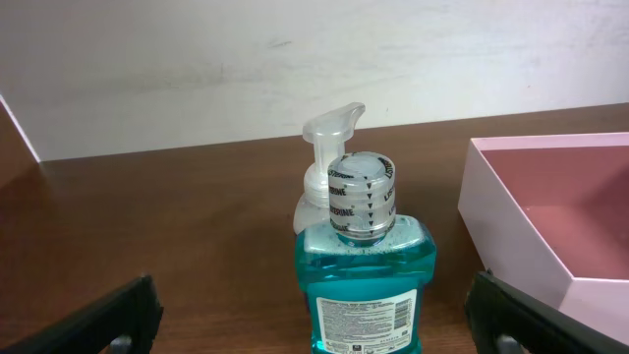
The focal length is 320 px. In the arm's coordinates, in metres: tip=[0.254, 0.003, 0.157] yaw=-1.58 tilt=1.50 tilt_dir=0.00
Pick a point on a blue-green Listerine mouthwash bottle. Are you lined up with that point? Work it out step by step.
Blue-green Listerine mouthwash bottle: at (366, 252)
Where the gripper would land if it went straight down: below the image
Offset right in the image ≈ 0.023 m
Offset up in the image ≈ 0.051 m
Image right, in the arm's axes = (cos(yaw), sin(yaw)) = (cos(-1.58), sin(-1.58)) = (-0.009, -1.000)
Image up, in the arm's axes = (-sin(yaw), cos(yaw)) = (1.000, -0.009)
Move = offset right · image right + offset up · image up = 0.023 · (-0.009, -1.000) + 0.051 · (1.000, -0.009) = (0.051, -0.023) m
Goal = tip + move = (0.254, 0.003) + (0.051, -0.023) = (0.305, -0.020) m
Distance to move = √(0.051² + (-0.023)²) = 0.056 m
Lined up (within 0.02 m)? 0.056 ≥ 0.02, so no
